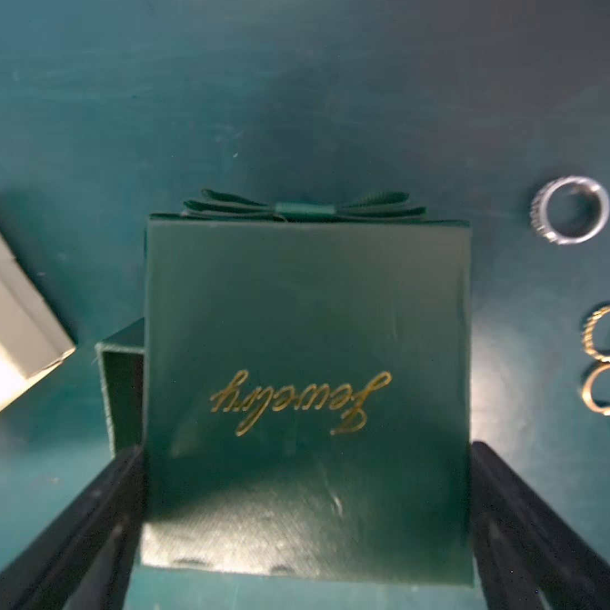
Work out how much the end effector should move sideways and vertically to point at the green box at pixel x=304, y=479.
0.2 cm right / 0.8 cm up.
